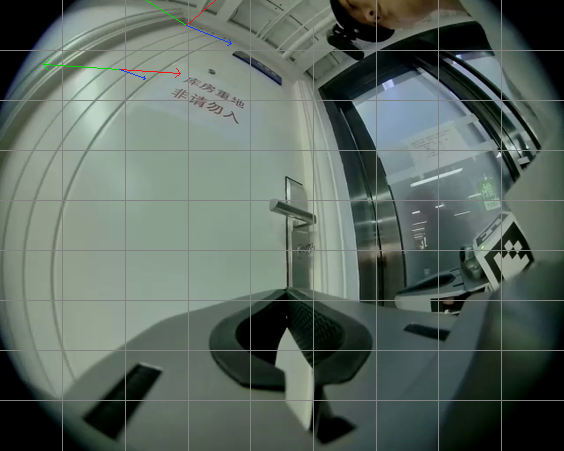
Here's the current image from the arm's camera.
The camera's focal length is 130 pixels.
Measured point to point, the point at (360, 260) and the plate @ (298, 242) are 14.6 inches apart.
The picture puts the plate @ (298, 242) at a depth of 12.7 inches.
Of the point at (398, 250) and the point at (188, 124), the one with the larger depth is the point at (398, 250).
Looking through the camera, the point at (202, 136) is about 8.5 inches away.
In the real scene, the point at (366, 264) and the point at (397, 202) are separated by 13.7 inches, point to point.
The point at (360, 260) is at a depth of 20.3 inches.
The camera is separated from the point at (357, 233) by 21.7 inches.
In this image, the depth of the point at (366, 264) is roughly 19.7 inches.
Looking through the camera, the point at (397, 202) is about 20.6 inches away.
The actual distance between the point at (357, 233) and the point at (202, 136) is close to 25.1 inches.
